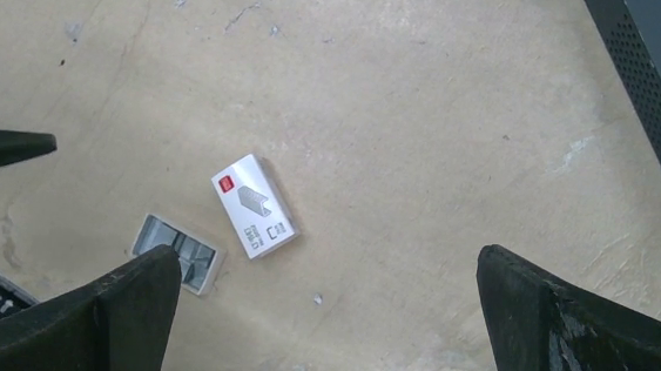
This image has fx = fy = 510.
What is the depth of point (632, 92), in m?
0.25
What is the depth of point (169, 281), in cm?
14.0
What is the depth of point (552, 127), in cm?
27.0
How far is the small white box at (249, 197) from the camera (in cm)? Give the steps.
Actual size ≈ 5.5 cm
Endpoints: (233, 164), (275, 248)
Size in the image = √((275 − 233)² + (248 − 164)²) = 94 px
Distance from the camera = focal length × actual size ÷ size in the image = 510 × 5.5 ÷ 94 = 29.8 cm
